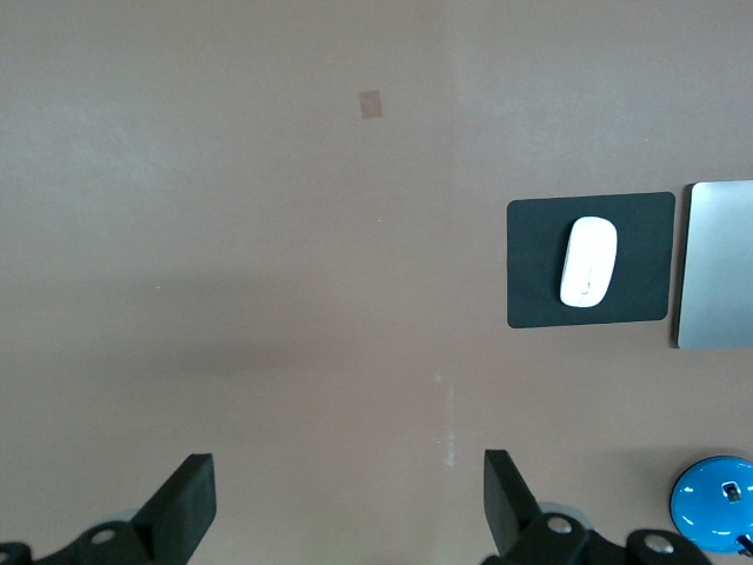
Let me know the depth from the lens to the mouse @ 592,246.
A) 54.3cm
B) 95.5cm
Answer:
A)
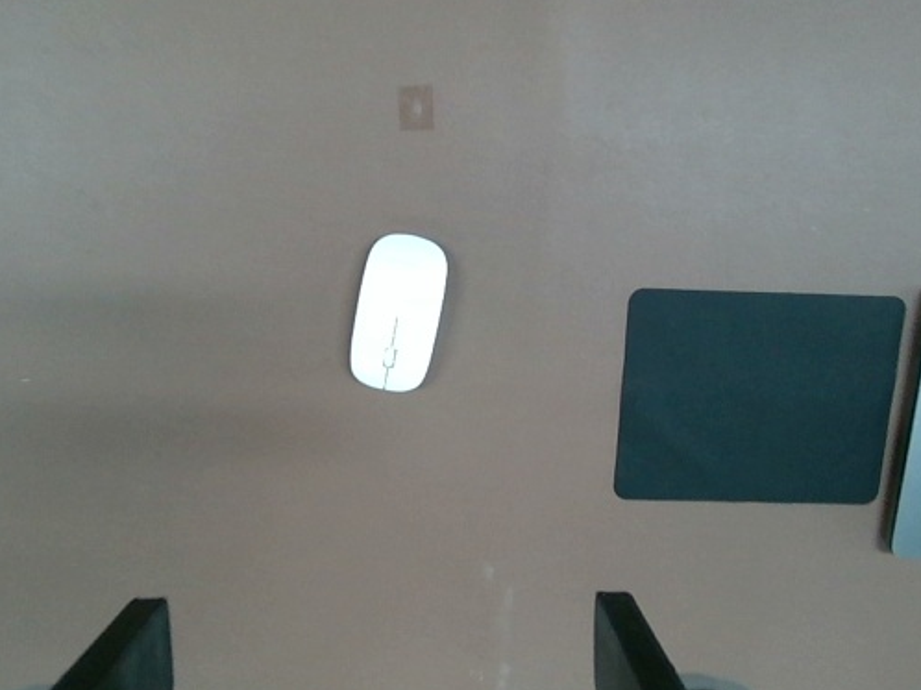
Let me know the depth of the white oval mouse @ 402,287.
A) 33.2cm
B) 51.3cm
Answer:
B)
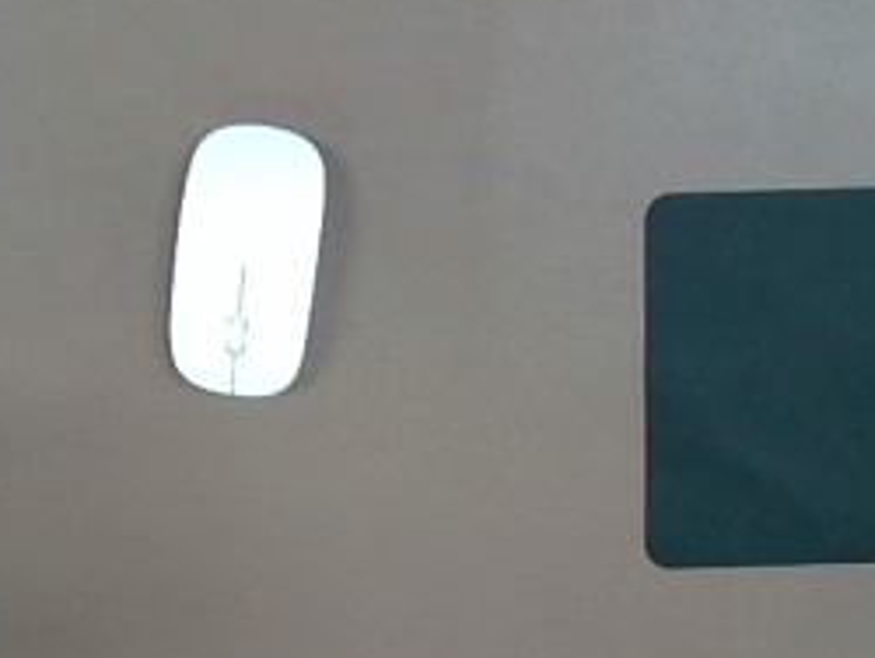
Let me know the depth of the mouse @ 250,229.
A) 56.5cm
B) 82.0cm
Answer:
A)
